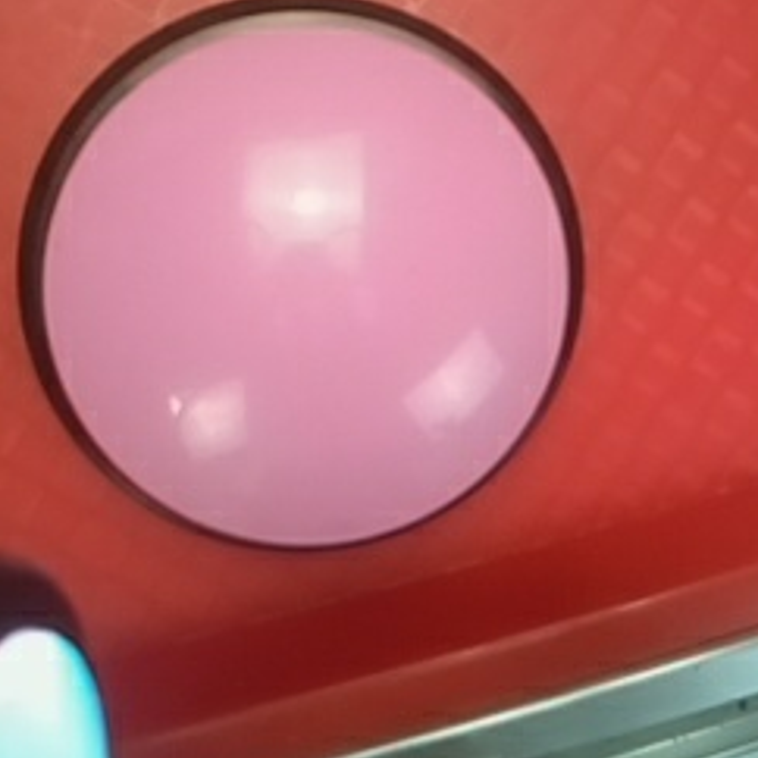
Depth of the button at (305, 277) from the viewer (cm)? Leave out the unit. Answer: 13.4
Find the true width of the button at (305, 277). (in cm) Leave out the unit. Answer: 7.5
